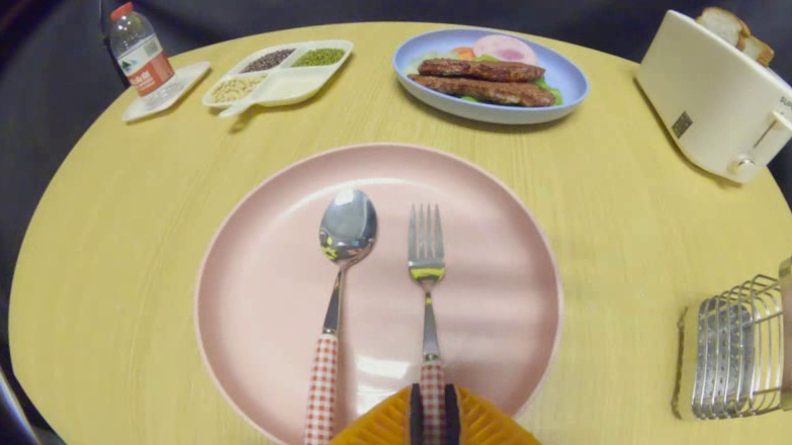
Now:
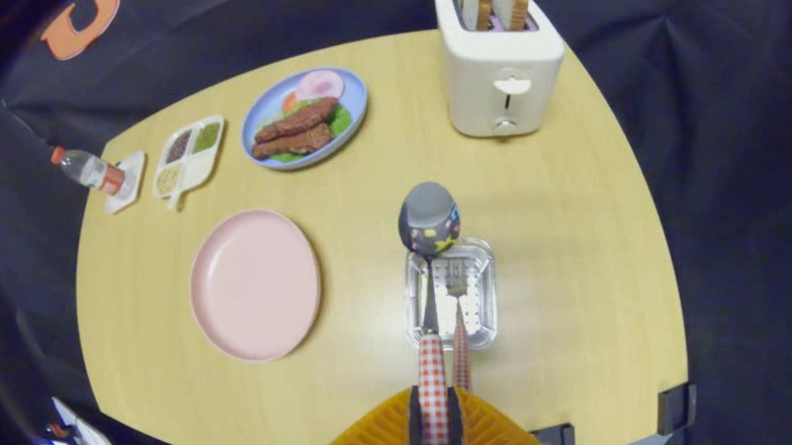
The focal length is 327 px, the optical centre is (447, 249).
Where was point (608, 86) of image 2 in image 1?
hidden
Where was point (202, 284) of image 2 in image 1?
[228, 260]
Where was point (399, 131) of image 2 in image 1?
[619, 133]
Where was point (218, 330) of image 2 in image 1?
[236, 374]
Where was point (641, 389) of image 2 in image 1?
out of view
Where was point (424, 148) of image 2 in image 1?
[653, 162]
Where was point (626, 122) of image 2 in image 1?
hidden
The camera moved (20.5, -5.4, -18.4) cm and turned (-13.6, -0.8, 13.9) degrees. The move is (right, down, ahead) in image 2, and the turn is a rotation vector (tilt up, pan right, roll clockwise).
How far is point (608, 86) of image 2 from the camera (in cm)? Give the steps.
Same point in image 1: hidden, so can't triangulate
Depth ≈ 75.9 cm
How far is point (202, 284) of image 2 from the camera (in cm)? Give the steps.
Same point in image 1: (228, 260)
Lens distortion: too large to triangulate
Depth ≈ 34.6 cm
